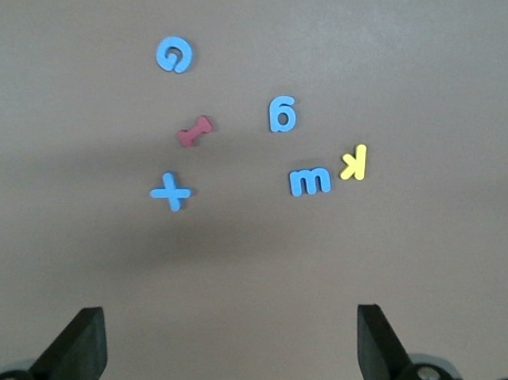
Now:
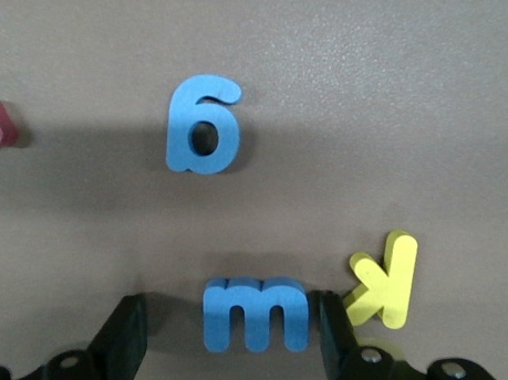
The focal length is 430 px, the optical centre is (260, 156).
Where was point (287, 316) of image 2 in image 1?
[321, 179]
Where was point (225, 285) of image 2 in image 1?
[297, 171]
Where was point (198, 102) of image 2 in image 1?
[279, 106]
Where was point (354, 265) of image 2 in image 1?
[343, 158]
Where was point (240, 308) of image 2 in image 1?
[304, 178]
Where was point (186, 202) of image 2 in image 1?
[278, 143]
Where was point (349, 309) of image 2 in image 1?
[341, 174]
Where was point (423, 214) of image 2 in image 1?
[367, 135]
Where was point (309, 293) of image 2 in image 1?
[328, 170]
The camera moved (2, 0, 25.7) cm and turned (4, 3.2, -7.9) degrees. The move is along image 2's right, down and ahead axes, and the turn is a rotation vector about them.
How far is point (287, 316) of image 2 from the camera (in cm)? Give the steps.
Match in image 1: (321, 179)
Lens distortion: small
With the camera's turn undone = (321, 179) rotated by (-4, -3.2, 7.9) degrees = (291, 215)
Disparity in y = 215 - 316 = -101 px
Pixels from centre = 215 - 156 = 59 px
Depth = (focal length * move down - pixels from centre * move ahead) / disparity = (430 * 0 - 59 * 25.7) / (-101) = (0 - 1516.3) / (-101) = -1516.3 / (-101) = 15.0 cm
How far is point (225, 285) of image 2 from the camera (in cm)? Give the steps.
Match in image 1: (297, 171)
Lens distortion: small
With the camera's turn undone = (297, 171) rotated by (-4, -3.2, 7.9) degrees = (269, 204)
Disparity in y = 204 - 285 = -81 px
Pixels from centre = 204 - 156 = 48 px
Depth = (focal length * move down - pixels from centre * move ahead) / disparity = (430 * 0 - 48 * 25.7) / (-81) = (0 - 1233.6) / (-81) = -1233.6 / (-81) = 15.2 cm
